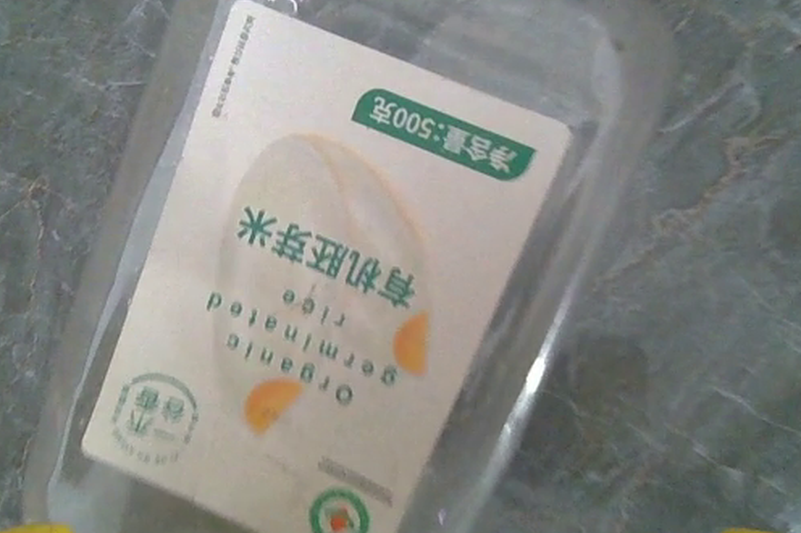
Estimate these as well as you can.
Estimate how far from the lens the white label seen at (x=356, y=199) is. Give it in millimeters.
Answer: 106 mm
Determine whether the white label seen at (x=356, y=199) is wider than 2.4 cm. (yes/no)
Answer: Yes
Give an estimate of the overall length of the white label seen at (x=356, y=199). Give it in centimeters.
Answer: 8.6 cm
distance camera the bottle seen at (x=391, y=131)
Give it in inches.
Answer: 4.1 in
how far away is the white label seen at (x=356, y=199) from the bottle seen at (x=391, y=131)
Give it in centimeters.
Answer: 1.2 cm
